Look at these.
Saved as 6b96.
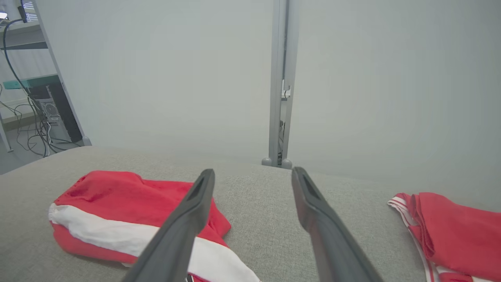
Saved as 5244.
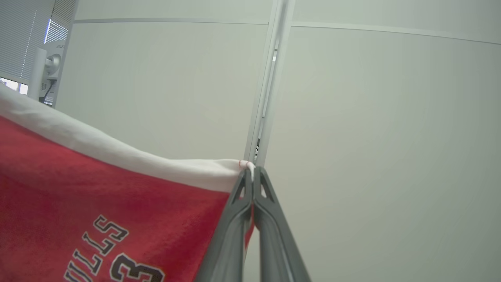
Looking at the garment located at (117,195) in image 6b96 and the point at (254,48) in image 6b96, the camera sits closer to the garment located at (117,195) in image 6b96.
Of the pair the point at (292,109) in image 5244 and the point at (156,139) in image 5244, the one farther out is the point at (156,139) in image 5244.
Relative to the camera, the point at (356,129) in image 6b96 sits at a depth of 23.9 inches.
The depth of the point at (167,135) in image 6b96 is 32.5 inches.
